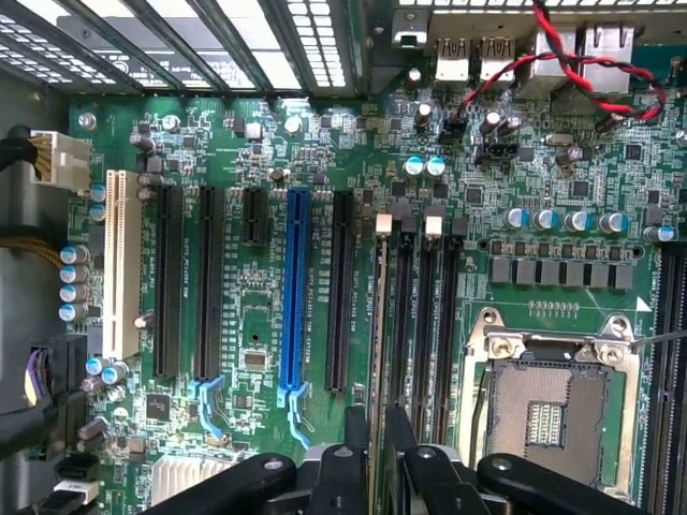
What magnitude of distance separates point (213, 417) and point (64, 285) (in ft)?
0.308

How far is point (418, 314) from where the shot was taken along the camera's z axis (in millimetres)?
192

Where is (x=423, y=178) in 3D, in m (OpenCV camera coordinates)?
(0.036, -0.038, 0.191)

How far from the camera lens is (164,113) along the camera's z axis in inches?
7.83

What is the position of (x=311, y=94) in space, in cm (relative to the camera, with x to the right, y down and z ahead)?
(-1.4, -7.6, 19.0)

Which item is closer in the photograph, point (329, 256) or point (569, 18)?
point (569, 18)

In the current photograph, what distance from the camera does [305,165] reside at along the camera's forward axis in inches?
7.68

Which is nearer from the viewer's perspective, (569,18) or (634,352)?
(569,18)

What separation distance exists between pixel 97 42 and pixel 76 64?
26 millimetres

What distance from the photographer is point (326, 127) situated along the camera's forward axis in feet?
0.633

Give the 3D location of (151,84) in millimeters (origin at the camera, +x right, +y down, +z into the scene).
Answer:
(-86, -80, 189)

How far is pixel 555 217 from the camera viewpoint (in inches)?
7.04

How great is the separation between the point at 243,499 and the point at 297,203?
0.426 ft

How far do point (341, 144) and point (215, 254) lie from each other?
7.8 cm

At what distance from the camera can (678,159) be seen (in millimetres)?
181

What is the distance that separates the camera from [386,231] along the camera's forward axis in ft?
0.566

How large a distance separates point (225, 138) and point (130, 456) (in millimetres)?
163

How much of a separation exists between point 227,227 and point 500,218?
0.126m

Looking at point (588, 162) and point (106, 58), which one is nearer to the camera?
point (106, 58)

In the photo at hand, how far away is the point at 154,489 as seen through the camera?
0.199 m

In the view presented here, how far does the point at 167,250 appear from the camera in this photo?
196 millimetres
